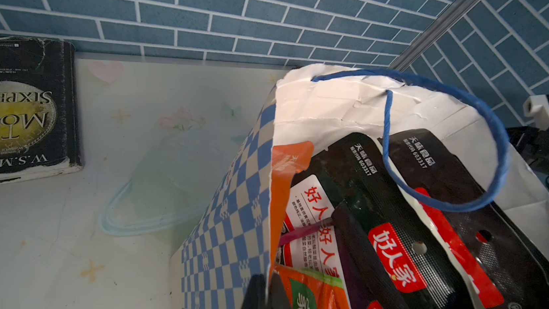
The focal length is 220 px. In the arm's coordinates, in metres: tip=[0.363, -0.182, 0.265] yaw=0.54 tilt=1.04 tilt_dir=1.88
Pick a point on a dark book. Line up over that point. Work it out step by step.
Dark book: pixel (18, 143)
Going straight down, the gripper lands at: (196, 286)
Offset right in the image ~ -0.246 m
Offset up in the image ~ 0.148 m
Image right, in the arm's axes = (cos(yaw), sin(yaw)) = (cos(0.54), sin(0.54)) = (0.858, 0.514)
Image up, in the arm's axes = (-sin(yaw), cos(yaw)) = (-0.514, 0.858)
Move = offset right * image right + offset up * image up = -0.246 * (0.858, 0.514) + 0.148 * (-0.514, 0.858) = (-0.287, 0.001) m
Goal = tip + move = (0.363, -0.182) + (-0.287, 0.001) = (0.076, -0.181) m
Length of the move = sqrt((-0.287)**2 + 0.001**2) = 0.287 m
Lined up already (within 0.02 m)? 0.287 >= 0.02, so no
